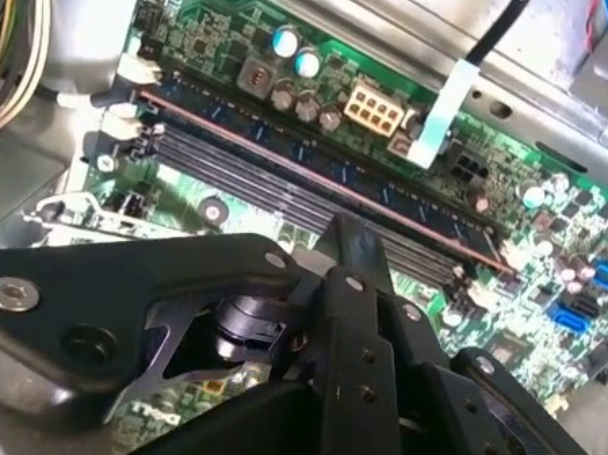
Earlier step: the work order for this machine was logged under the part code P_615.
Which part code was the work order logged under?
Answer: The work order was logged under part code P_615.
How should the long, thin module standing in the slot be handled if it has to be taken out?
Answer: Release the clips at both ends, then hold it by its edges and pull it straight out without touching the contacts.
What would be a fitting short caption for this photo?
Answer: Robot gripper above a computer motherboard
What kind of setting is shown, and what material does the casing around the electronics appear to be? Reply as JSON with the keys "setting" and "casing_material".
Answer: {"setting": "inside of an open computer case", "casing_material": "metal"}
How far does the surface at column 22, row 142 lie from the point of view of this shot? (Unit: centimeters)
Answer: Roughly 21.7 cm from the viewpoint.
